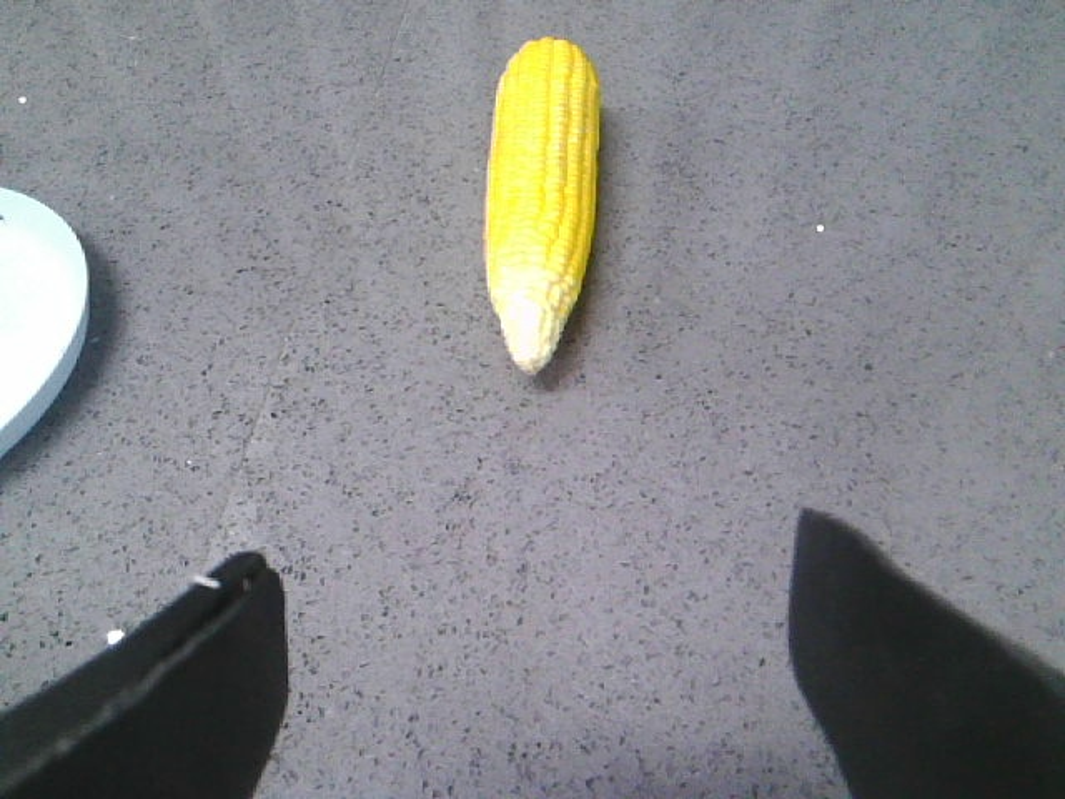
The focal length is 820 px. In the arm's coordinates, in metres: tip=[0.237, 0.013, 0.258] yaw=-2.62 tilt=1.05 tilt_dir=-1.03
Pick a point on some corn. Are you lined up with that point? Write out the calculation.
Corn: at (544, 132)
Where the gripper would land if lowered straight down: below the image
Error right in the image ≈ 0.000 m
Error up in the image ≈ 0.255 m
Image right, in the arm's axes = (cos(yaw), sin(yaw)) = (cos(-2.62), sin(-2.62)) = (-0.867, -0.498)
Image up, in the arm's axes = (-sin(yaw), cos(yaw)) = (0.498, -0.867)
Move = error right × image right + error up × image up = 0.000 × (-0.867, -0.498) + 0.255 × (0.498, -0.867) = (0.127, -0.221) m
Goal = tip + move = (0.237, 0.013) + (0.127, -0.221) = (0.364, -0.208) m
Length of the move = √(0.127² + (-0.221)²) = 0.255 m
Lined up (within 0.02 m)? 0.255 ≥ 0.02, so no
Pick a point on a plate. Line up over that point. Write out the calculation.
Plate: at (42, 257)
Where the gripper would land if lowered straight down: below the image
Error right in the image ≈ -0.223 m
Error up in the image ≈ 0.224 m
Image right, in the arm's axes = (cos(yaw), sin(yaw)) = (cos(-2.62), sin(-2.62)) = (-0.867, -0.498)
Image up, in the arm's axes = (-sin(yaw), cos(yaw)) = (0.498, -0.867)
Move = error right × image right + error up × image up = -0.223 × (-0.867, -0.498) + 0.224 × (0.498, -0.867) = (0.305, -0.083) m
Goal = tip + move = (0.237, 0.013) + (0.305, -0.083) = (0.542, -0.070) m
Length of the move = √(0.305² + (-0.083)²) = 0.316 m
Lined up before moving (within 0.02 m)? 0.316 ≥ 0.02, so no
